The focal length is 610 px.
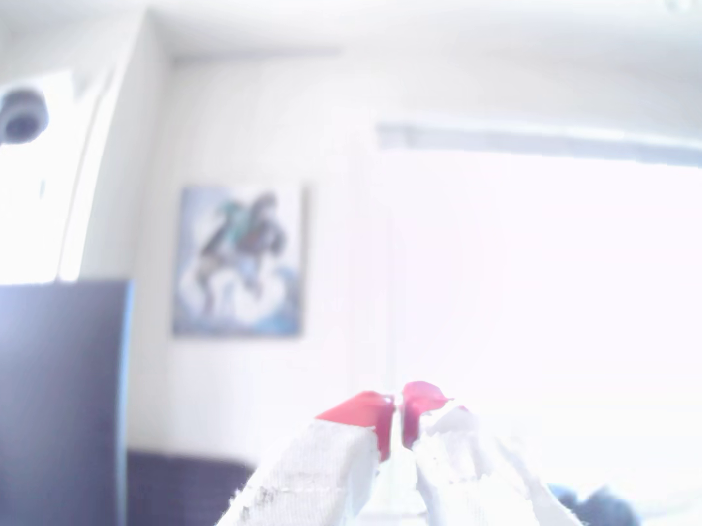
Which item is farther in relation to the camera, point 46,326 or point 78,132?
point 78,132

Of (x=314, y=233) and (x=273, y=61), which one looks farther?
(x=273, y=61)

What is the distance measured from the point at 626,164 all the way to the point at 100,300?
39.95 inches

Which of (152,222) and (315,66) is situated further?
(315,66)

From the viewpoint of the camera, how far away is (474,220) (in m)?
1.08

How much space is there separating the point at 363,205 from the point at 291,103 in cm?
27.6

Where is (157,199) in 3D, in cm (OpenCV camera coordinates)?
(-36.8, -12.2, 109.8)

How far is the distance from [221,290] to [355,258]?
0.24m

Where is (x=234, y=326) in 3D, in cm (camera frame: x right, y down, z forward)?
(-19.7, 10.7, 100.5)

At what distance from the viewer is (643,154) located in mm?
1132

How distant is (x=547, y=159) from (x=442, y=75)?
0.28 m

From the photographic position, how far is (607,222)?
107.5 cm

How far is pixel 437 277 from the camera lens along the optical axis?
1.04 metres

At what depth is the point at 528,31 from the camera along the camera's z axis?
1.16m

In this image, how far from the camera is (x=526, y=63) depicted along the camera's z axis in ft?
3.99

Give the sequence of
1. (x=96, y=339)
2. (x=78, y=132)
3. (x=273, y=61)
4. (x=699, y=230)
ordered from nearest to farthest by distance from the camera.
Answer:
1. (x=96, y=339)
2. (x=78, y=132)
3. (x=699, y=230)
4. (x=273, y=61)

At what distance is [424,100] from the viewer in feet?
3.86

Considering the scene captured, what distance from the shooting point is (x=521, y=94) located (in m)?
1.18

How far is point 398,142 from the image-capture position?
113.9 centimetres

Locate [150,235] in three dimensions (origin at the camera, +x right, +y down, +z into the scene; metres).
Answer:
(-0.372, -0.052, 1.071)

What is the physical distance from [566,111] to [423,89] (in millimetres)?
311

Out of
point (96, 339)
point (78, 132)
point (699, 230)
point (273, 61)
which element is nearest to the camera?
point (96, 339)

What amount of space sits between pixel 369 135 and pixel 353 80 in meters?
0.14
